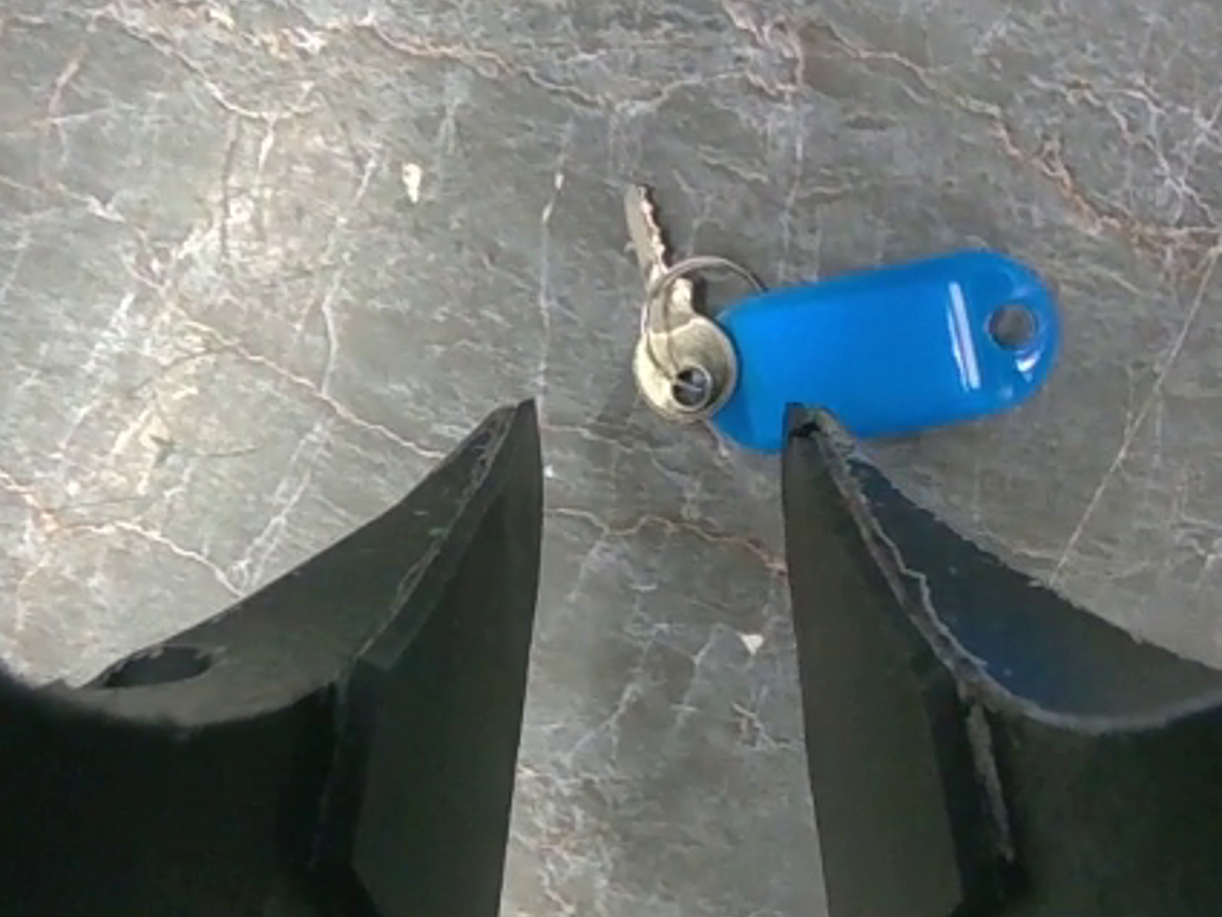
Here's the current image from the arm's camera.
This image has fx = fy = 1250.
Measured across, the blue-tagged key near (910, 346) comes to 21 mm.
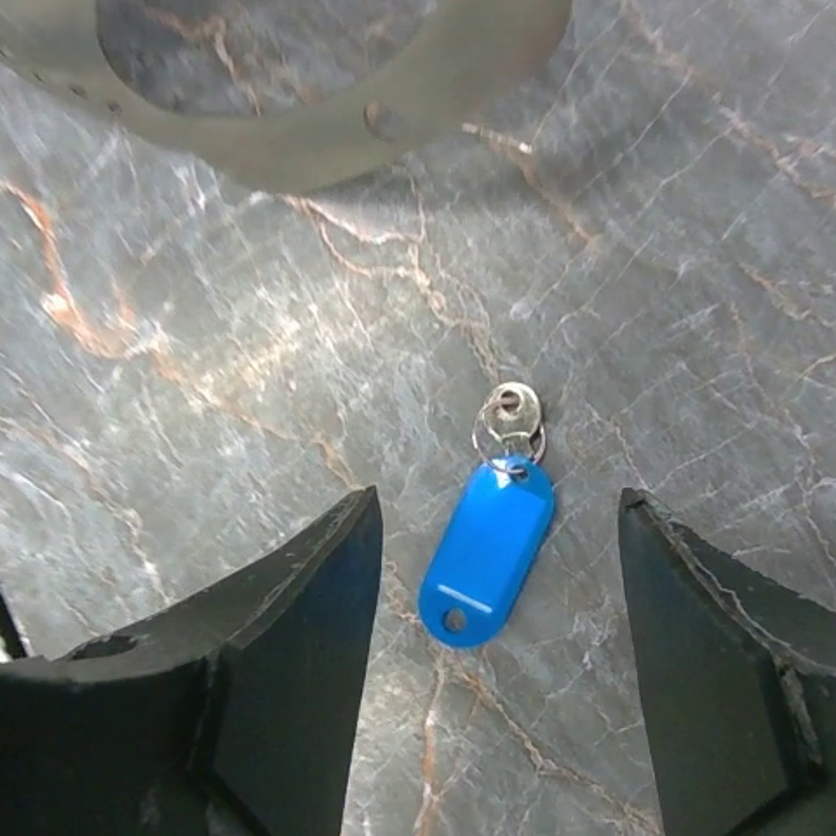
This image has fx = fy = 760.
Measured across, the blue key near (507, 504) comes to 22 mm.
